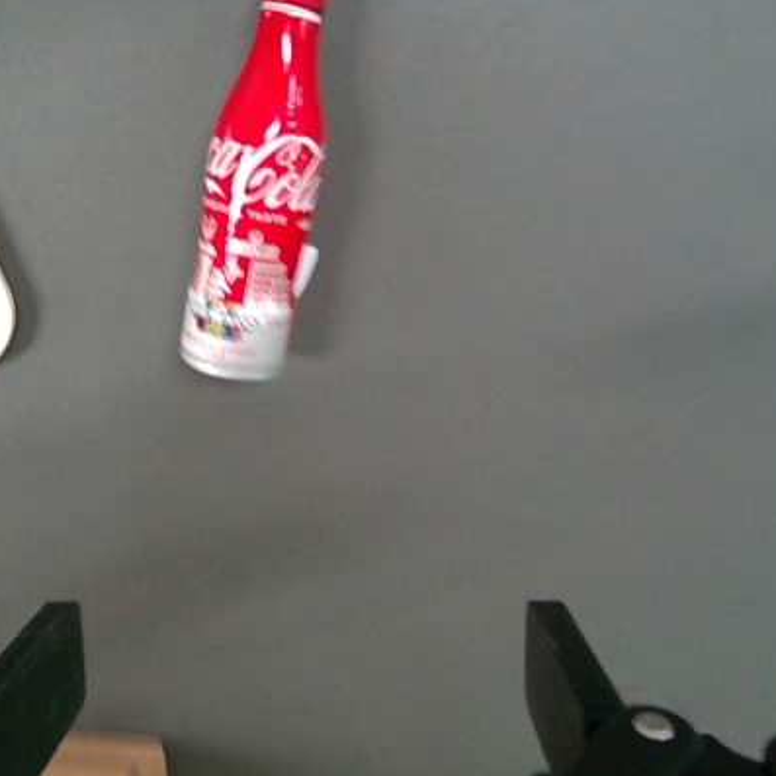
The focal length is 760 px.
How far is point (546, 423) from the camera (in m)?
0.40
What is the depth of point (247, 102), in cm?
32.4
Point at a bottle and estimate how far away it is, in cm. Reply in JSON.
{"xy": [266, 151], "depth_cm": 32.4}
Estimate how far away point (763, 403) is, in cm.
39.5
